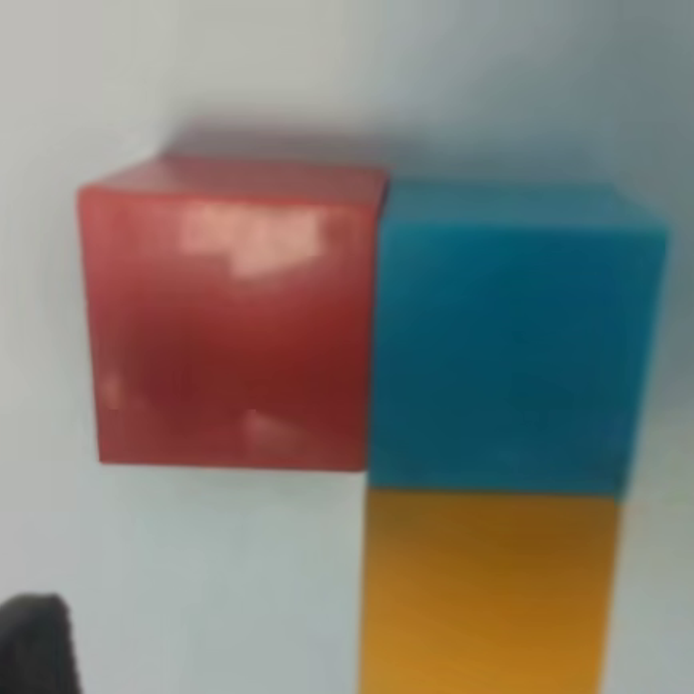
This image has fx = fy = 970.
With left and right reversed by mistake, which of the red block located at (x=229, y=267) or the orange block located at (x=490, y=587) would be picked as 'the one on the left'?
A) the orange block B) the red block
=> A
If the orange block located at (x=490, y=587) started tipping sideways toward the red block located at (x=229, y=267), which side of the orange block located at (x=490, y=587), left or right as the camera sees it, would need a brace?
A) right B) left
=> B
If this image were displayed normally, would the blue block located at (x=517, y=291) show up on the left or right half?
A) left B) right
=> B
